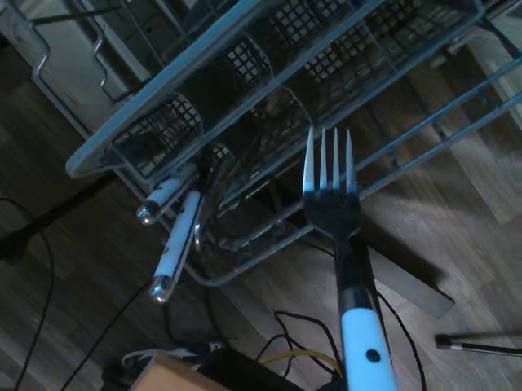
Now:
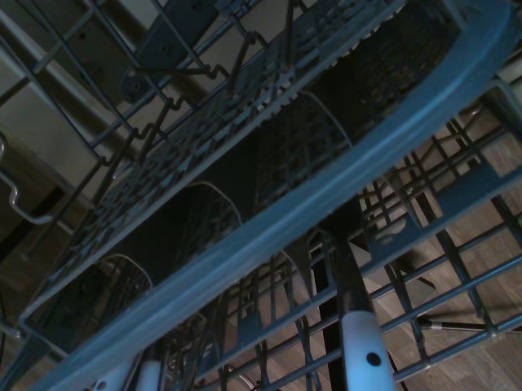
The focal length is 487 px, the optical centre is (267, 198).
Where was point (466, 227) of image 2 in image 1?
[486, 244]
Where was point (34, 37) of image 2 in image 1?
[111, 24]
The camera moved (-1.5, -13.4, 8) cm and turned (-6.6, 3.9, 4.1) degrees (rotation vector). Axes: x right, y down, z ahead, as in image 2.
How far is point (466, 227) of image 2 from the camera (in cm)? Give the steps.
In image 1: (486, 244)
Lens distortion: small
With the camera's turn undone = (486, 244) rotated by (6.6, -3.9, -4.1) degrees = (447, 173)
Disparity in y = 173 - 227 = -54 px
Pixels from centre = 173 - 198 = -25 px
Depth = (focal length * move down - pixels from centre * move ahead) / disparity = (487 * (-13.4) - (-25) * 8) / (-54) = (-6525.8 - (-200)) / (-54) = -6325.8 / (-54) = 117.1 cm
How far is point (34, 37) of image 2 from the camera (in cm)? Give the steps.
In image 1: (111, 24)
Lens distortion: small
With the camera's turn undone = (111, 24) rotated by (6.6, -3.9, -4.1) degrees = (50, -34)
Disparity in y = -34 - 37 = -71 px
Pixels from centre = -34 - 198 = -232 px
Depth = (focal length * move down - pixels from centre * move ahead) / disparity = (487 * (-13.4) - (-232) * 8) / (-71) = (-6525.8 - (-1856)) / (-71) = -4669.8 / (-71) = 65.8 cm
